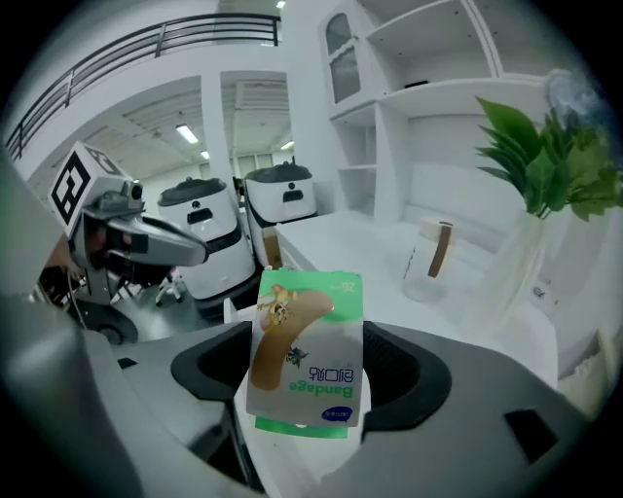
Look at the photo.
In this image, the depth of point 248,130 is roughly 303.9 cm.
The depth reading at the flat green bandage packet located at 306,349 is 9.1 cm.
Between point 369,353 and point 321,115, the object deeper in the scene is point 321,115.
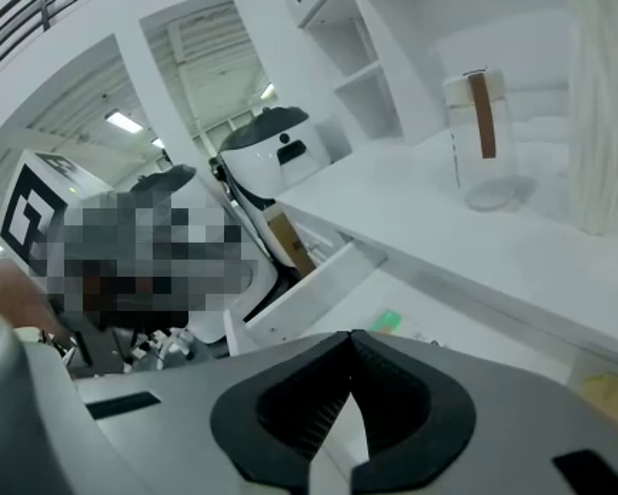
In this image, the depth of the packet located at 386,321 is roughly 29.7 cm.
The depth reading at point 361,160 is 62.3 cm.
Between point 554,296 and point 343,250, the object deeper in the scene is point 343,250.
